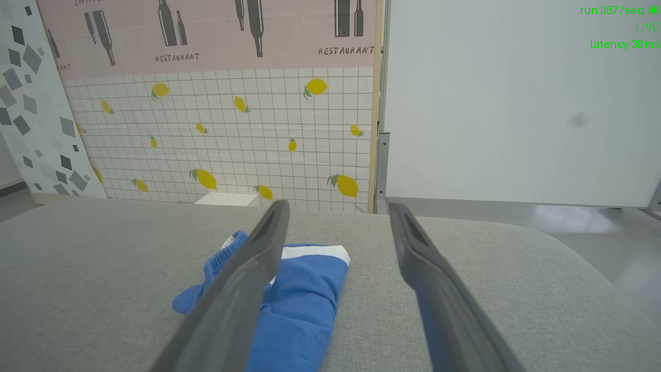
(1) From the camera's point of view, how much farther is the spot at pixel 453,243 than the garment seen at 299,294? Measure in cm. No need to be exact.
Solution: 12
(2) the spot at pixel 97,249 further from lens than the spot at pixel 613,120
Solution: no
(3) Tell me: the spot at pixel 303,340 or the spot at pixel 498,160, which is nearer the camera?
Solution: spot at pixel 303,340
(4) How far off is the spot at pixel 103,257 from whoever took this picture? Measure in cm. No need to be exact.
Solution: 35
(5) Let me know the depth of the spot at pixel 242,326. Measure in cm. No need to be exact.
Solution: 7
